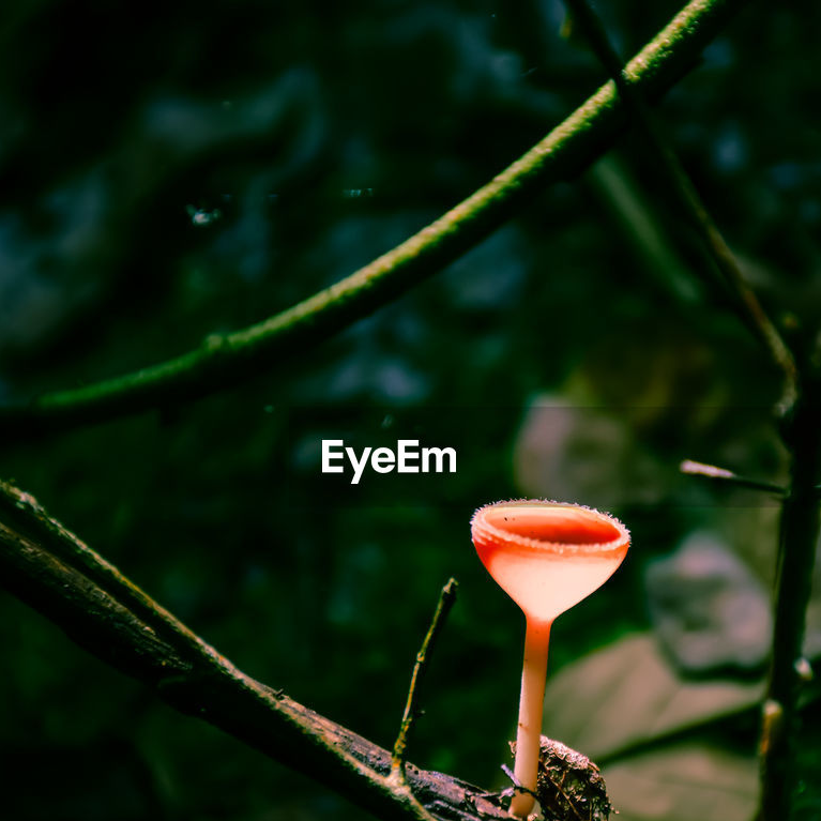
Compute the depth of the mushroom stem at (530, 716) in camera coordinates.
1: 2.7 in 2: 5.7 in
2
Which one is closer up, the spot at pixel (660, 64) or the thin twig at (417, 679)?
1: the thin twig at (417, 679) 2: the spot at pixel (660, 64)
1
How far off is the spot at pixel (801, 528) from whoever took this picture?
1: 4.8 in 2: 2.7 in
1
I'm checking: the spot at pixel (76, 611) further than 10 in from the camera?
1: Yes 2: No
2
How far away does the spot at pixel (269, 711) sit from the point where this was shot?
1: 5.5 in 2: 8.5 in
1
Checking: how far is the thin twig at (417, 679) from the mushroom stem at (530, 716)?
0.8 in
